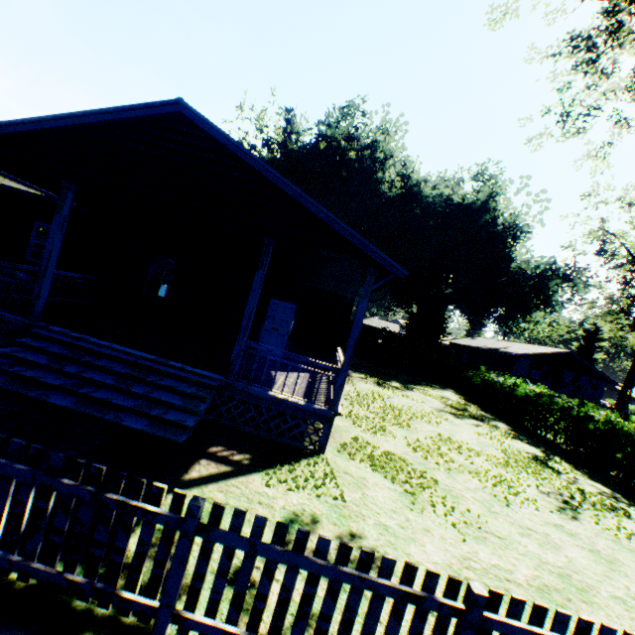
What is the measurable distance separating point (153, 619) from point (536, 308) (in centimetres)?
4411

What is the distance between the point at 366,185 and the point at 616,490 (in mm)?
37895

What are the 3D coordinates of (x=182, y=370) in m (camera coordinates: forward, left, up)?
(7.32, 3.12, -1.22)

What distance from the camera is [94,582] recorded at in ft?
9.30

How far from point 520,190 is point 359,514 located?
4260cm

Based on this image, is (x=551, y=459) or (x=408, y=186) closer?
(x=551, y=459)

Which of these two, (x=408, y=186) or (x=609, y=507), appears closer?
(x=609, y=507)

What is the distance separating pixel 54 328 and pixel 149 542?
683cm

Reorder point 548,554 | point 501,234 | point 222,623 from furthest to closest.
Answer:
point 501,234
point 548,554
point 222,623

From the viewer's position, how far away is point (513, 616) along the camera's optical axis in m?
2.71

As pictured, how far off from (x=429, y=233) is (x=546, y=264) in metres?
14.1

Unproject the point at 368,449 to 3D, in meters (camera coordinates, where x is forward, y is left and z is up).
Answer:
(8.47, -1.36, -3.53)

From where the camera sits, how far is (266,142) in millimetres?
34625

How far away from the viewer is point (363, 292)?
7258 millimetres

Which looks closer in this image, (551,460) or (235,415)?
(235,415)

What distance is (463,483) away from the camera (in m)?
8.05

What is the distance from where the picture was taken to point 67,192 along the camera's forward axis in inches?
296

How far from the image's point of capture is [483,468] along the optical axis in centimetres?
943

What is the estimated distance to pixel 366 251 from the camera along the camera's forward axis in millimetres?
6727

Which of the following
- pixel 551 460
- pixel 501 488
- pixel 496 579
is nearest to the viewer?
pixel 496 579

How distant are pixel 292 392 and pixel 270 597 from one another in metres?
4.83

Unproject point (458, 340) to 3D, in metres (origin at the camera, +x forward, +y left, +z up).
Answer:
(52.38, -23.32, -3.85)

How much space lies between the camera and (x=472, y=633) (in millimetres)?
2635
